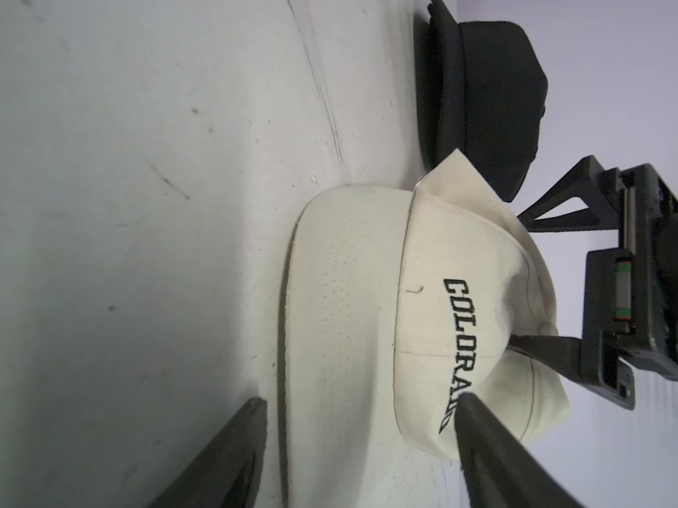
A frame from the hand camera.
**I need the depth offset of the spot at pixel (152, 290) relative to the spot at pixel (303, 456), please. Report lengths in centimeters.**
-3.1 centimetres

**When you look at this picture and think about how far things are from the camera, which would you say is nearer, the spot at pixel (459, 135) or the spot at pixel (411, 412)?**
The spot at pixel (411, 412)

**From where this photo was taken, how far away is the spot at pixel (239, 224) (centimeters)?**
10.3 centimetres

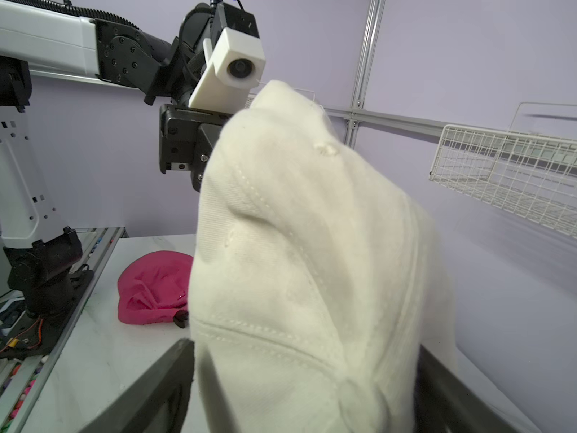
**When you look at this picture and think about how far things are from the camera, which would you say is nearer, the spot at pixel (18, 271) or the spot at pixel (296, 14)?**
The spot at pixel (18, 271)

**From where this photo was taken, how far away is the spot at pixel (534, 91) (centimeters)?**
38.1 centimetres

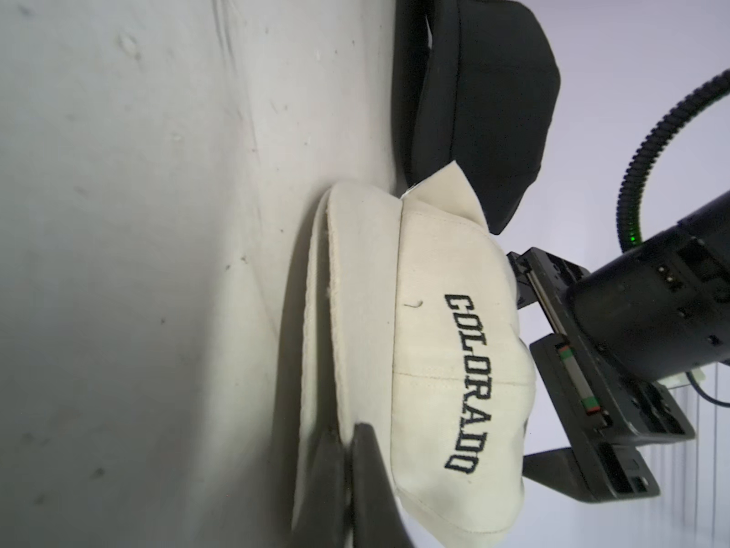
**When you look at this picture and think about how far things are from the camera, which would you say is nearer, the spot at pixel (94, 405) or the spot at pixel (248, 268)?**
The spot at pixel (94, 405)

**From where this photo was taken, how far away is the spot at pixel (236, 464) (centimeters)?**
9.7 centimetres

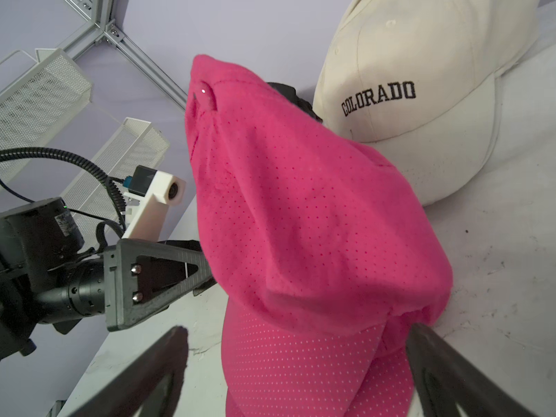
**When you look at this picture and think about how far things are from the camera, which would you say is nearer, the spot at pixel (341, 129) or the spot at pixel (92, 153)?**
The spot at pixel (341, 129)

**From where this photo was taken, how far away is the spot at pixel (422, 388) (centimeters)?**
8.3 centimetres

